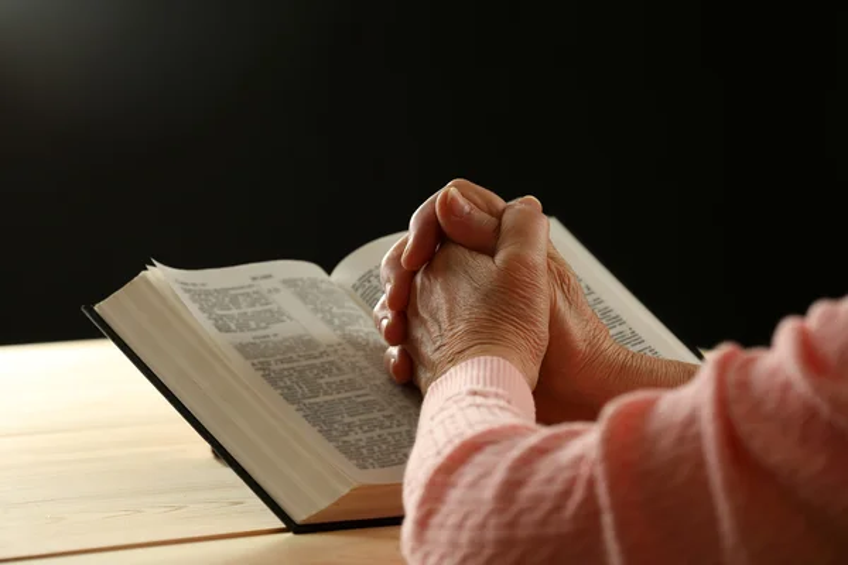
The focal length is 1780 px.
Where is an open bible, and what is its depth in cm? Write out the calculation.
Pixel: (308, 372)
Endpoints: (143, 372), (698, 359)
Size in the image = √((698 − 143)² + (372 − 359)²) = 555 px
Real size ≈ 29.1 cm
Distance from the camera = focal length × real size / size in the image = 1780 × 29.1 / 555 = 93.3 cm
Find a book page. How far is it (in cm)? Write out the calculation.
Pixel: (310, 358)
Endpoints: (157, 264), (409, 451)
Size in the image = √((409 − 157)² + (451 − 264)²) = 314 px
Real size ≈ 17.0 cm
Distance from the camera = focal length × real size / size in the image = 1780 × 17.0 / 314 = 96.4 cm
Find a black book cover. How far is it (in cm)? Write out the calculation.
Pixel: (221, 447)
Endpoints: (82, 308), (354, 528)
Size in the image = √((354 − 82)² + (528 − 308)²) = 350 px
Real size ≈ 16.5 cm
Distance from the camera = focal length × real size / size in the image = 1780 × 16.5 / 350 = 83.9 cm
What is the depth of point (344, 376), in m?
0.956
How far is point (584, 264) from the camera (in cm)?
112.5
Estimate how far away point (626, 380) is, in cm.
98.0
